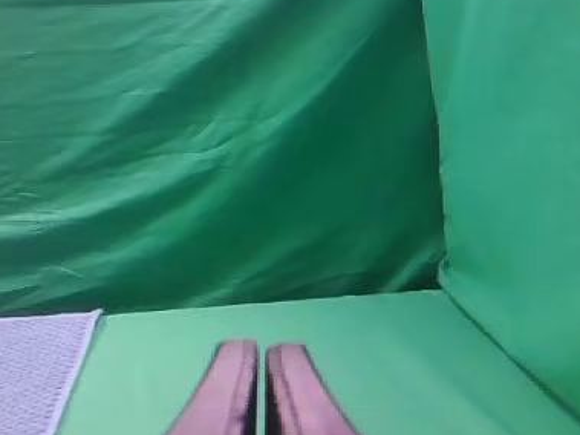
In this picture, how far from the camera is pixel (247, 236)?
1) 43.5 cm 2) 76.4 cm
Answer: 2
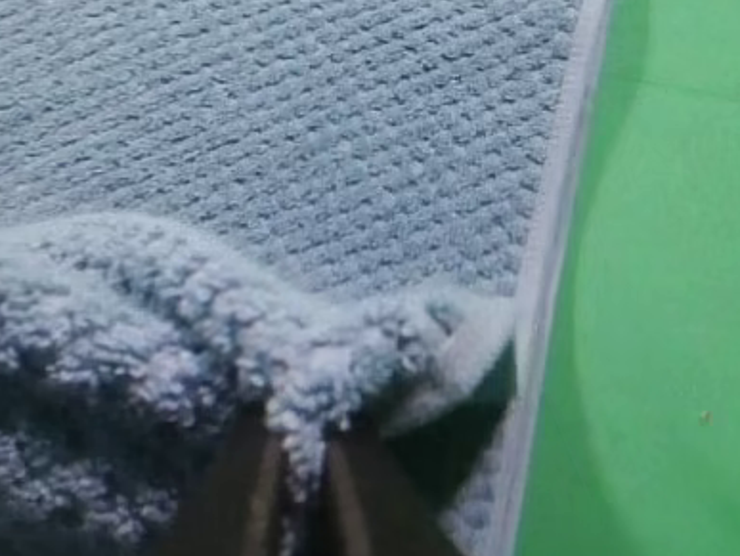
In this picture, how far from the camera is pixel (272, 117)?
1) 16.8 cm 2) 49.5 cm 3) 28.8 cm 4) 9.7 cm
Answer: 3
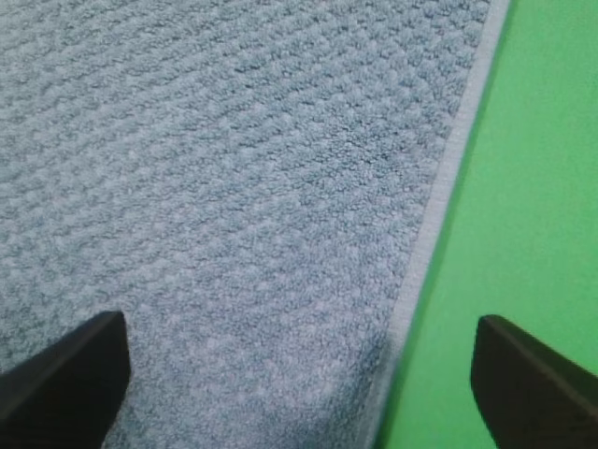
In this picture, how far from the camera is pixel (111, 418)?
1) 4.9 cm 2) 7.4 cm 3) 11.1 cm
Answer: 3
